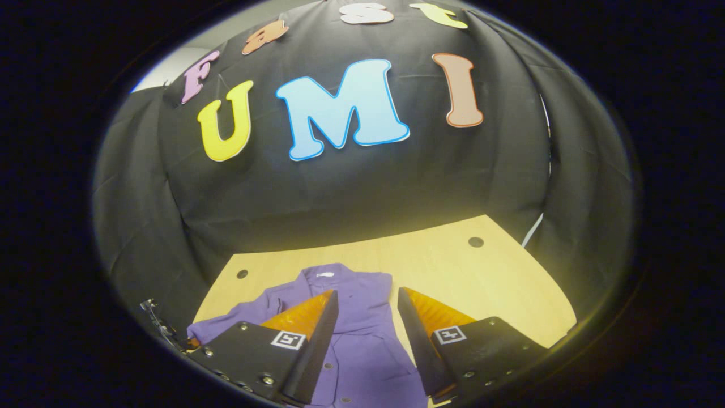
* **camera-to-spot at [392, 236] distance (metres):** 0.67
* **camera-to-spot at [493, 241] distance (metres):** 0.51
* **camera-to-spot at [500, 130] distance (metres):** 0.48
